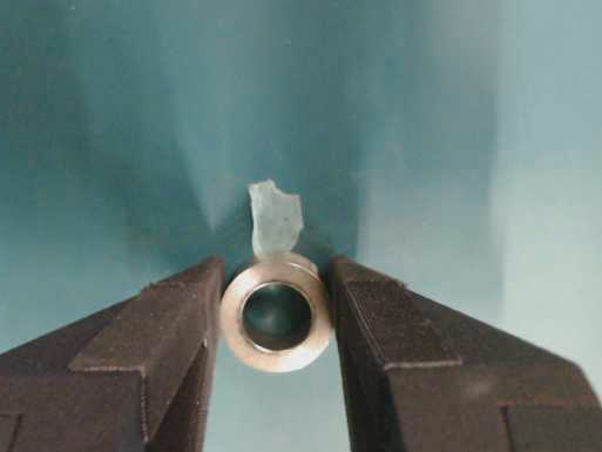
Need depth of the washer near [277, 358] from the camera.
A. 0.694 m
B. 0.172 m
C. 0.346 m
B
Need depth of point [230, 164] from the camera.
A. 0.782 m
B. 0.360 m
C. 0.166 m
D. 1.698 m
C
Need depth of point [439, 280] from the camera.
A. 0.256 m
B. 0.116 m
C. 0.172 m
C
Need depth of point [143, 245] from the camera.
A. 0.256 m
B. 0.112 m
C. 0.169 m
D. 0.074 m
C
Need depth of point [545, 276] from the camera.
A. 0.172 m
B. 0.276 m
A
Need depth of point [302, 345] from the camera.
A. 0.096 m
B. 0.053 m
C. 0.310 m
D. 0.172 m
D
